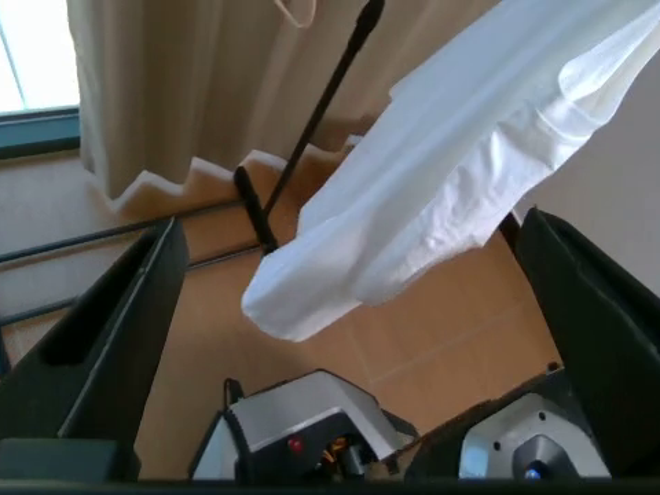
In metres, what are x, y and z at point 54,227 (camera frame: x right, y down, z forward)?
(-0.763, -0.055, 1.215)

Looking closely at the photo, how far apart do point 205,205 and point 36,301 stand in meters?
0.54

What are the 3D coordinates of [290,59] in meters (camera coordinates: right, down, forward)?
(-0.102, -0.487, 1.156)

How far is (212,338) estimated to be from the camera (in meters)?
1.28

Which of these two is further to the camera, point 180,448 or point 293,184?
point 293,184

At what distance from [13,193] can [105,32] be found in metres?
0.63

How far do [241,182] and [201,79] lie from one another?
0.47 m

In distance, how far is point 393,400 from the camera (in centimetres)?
142.1

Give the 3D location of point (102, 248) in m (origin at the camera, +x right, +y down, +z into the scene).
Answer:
(-0.645, 0.002, 1.250)

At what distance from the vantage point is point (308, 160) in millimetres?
1689

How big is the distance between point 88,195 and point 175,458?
2.539 feet

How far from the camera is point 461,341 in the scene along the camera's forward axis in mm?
1628

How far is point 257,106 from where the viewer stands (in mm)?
1261

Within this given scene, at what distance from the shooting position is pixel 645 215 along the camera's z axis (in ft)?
4.78

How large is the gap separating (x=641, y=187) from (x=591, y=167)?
173 mm

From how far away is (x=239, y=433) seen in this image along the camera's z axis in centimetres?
94.2

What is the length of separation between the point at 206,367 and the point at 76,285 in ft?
1.37

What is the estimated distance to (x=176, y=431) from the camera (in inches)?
45.17

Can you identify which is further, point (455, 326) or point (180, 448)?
point (455, 326)

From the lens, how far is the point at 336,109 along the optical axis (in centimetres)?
145.1
